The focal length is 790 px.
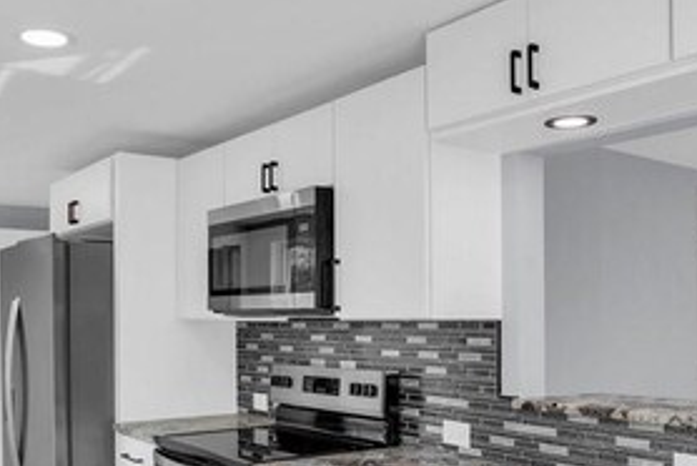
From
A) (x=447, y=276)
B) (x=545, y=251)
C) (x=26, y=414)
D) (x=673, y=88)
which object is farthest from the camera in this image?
(x=26, y=414)

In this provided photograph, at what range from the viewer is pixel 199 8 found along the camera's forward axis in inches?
86.6

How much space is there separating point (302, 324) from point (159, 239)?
0.76 meters

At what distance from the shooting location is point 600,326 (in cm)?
310

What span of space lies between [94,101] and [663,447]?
2.27 meters

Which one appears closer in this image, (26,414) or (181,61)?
(181,61)

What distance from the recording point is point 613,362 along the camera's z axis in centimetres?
312

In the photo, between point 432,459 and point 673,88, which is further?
point 432,459

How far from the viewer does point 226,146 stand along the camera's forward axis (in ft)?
10.8

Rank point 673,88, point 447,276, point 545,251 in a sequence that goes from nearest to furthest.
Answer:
point 673,88 < point 447,276 < point 545,251

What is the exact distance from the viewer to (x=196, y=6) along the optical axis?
2.18m

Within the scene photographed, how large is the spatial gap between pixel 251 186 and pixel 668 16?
1758mm

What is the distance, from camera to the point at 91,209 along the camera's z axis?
3.72 meters

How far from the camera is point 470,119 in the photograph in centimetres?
219

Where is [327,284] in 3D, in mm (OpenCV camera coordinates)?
(-76, 183, 2712)

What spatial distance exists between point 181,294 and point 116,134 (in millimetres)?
759

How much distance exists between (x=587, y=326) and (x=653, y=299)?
1.41 ft

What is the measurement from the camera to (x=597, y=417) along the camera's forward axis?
2.19 metres

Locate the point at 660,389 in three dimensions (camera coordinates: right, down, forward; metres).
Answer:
(1.28, 0.65, 3.26)

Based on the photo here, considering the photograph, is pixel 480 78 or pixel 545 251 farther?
pixel 545 251

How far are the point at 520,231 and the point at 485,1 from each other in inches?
29.2

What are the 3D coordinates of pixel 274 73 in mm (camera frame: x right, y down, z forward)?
(-256, -530, 2749)

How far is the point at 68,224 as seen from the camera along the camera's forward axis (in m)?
3.95
